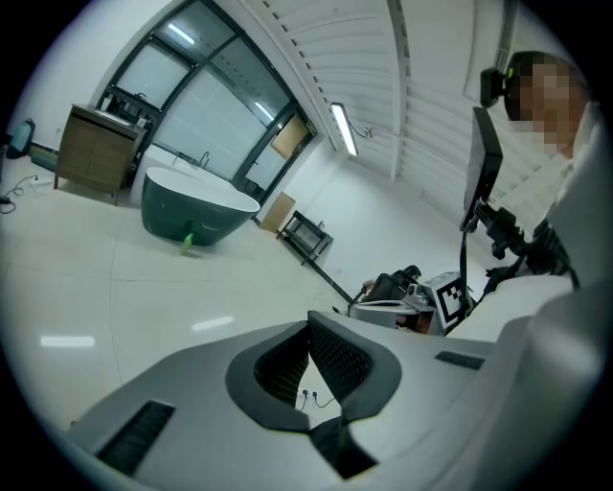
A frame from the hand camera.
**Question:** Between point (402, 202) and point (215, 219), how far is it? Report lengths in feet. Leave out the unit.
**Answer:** 10.3

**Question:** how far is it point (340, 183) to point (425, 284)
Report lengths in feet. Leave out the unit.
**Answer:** 11.1

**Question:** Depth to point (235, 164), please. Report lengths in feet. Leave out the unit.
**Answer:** 7.3

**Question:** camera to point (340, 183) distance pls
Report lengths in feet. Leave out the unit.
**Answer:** 10.4

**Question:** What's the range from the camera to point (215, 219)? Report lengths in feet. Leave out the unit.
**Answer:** 3.9

